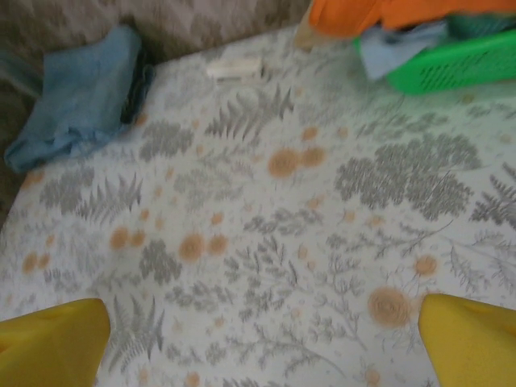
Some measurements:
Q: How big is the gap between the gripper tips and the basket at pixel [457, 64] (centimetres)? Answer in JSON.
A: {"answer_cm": 34.7}
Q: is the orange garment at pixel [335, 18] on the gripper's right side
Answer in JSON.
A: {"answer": true}
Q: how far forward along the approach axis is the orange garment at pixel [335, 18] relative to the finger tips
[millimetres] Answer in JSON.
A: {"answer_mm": 273}
